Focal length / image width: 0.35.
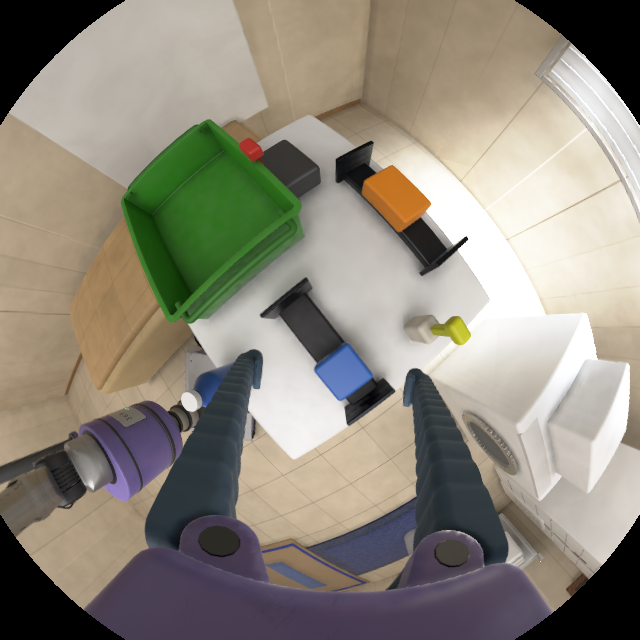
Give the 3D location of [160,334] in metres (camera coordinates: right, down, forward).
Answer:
(-0.889, 0.081, 1.039)

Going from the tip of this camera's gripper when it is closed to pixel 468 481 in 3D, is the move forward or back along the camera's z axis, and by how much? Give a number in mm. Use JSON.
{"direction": "back", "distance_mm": 235}

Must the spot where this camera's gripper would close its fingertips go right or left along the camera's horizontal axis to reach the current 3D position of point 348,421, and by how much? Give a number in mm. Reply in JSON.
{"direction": "right", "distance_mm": 39}

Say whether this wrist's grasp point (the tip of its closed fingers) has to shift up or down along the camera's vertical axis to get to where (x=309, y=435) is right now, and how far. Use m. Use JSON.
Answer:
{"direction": "down", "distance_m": 0.218}

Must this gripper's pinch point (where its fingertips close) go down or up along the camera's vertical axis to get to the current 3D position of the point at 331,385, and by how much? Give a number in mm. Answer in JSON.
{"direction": "down", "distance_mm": 53}

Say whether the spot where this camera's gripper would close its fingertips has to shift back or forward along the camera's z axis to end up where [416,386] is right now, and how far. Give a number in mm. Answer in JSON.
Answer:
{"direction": "back", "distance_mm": 61}

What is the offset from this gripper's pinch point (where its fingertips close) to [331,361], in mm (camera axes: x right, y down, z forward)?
(4, 4, 142)

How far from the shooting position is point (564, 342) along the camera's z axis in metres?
0.52

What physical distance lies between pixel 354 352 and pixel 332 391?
0.294ft

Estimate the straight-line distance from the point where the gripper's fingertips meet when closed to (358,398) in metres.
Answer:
0.23

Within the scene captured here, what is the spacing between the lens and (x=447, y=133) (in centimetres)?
105.4

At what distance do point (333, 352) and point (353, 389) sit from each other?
0.278ft

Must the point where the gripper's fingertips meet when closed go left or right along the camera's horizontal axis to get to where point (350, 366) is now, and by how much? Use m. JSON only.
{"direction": "right", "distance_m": 0.041}

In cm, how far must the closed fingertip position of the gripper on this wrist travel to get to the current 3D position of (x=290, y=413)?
29.7

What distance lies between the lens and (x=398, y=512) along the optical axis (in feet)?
4.21

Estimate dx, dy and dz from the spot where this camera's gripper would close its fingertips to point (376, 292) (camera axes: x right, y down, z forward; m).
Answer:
(0.116, -0.142, 0.229)

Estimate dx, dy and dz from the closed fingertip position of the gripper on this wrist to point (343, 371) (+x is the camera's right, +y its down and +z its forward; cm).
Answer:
(2.8, 2.4, 14.0)

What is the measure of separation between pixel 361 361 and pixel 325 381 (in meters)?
0.08

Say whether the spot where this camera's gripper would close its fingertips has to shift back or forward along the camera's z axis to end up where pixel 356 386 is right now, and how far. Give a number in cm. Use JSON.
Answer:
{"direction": "forward", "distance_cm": 13.8}

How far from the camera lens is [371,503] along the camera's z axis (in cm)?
132.7
